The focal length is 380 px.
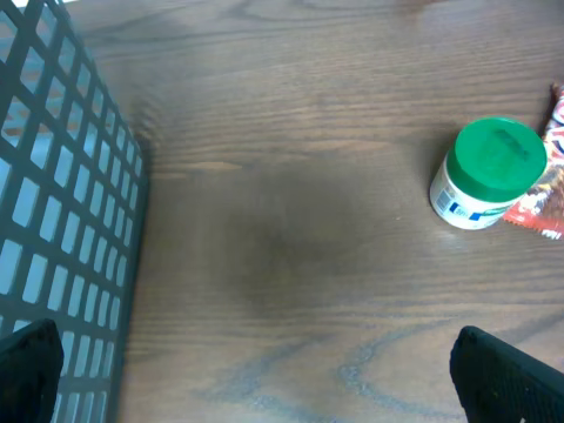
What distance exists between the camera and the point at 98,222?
0.279 metres

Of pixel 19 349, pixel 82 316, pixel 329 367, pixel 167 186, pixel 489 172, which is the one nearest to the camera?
pixel 19 349

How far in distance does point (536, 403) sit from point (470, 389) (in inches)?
0.83

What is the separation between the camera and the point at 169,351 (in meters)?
0.341

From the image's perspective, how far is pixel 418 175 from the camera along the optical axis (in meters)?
0.390

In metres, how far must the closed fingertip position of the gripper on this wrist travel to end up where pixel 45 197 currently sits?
0.186

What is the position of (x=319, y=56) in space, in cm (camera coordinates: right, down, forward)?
(4.4, -18.9, 46.7)

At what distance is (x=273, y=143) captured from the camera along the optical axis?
42.3 cm

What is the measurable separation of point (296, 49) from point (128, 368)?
0.402m

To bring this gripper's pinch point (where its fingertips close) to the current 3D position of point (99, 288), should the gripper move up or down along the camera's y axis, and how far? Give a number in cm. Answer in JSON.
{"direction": "down", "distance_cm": 2.4}

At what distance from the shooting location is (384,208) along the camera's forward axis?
1.244 feet

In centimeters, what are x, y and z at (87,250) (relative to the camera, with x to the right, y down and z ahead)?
(-13.7, 2.8, 26.2)

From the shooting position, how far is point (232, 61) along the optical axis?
0.478 metres

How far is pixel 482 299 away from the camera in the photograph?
33.7 cm

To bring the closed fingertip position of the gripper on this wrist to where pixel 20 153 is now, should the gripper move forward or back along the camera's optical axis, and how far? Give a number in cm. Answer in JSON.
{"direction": "forward", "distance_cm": 10.2}

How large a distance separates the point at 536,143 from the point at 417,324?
0.563 feet

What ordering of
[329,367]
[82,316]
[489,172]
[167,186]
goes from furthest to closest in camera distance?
[167,186]
[329,367]
[489,172]
[82,316]

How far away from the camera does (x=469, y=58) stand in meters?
0.445

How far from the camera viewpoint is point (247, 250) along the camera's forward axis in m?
0.374

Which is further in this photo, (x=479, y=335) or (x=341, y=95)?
(x=341, y=95)

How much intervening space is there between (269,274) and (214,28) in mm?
346

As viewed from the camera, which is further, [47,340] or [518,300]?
[518,300]

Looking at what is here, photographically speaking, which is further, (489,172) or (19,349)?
(489,172)

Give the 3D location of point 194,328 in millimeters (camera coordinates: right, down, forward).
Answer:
(-81, 108, 348)

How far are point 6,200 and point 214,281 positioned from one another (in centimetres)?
20.8

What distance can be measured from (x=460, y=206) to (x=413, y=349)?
0.418 feet

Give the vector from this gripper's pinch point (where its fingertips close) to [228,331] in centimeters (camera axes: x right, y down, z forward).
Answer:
(-4.3, 7.5, 24.9)
